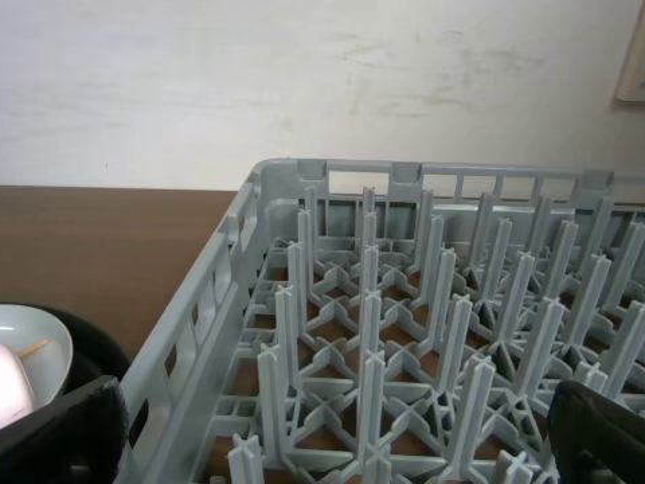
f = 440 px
the spot at pixel <491, 179> depth value - 61.5 cm
the spot at pixel <370, 97> vs the spot at pixel <368, 260> closest - the spot at pixel <368, 260>
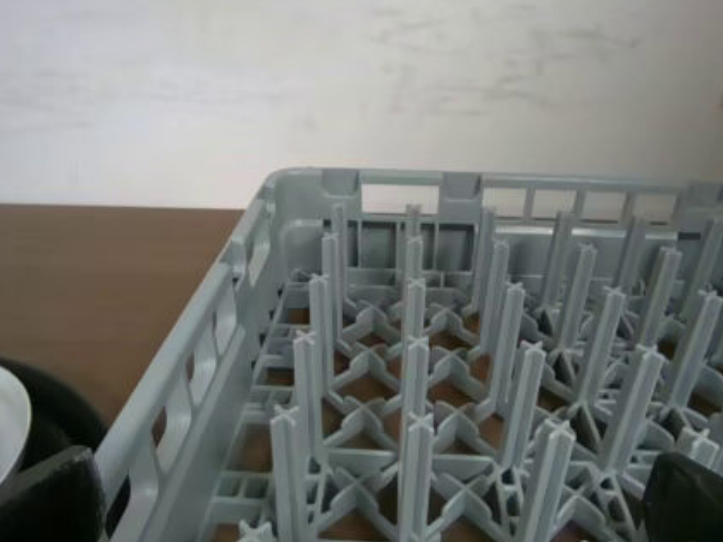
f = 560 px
the spot at pixel <579, 207> depth value - 43.6 cm
the spot at pixel <453, 403> vs the spot at pixel <18, 171> closest - the spot at pixel <453, 403>
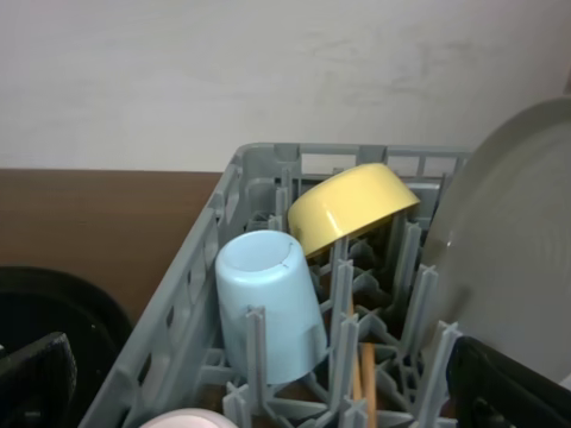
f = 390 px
the spot at pixel <22, 367> depth value - 7.2 cm
the spot at pixel <509, 371> vs the spot at pixel <281, 69> closest - the spot at pixel <509, 371>
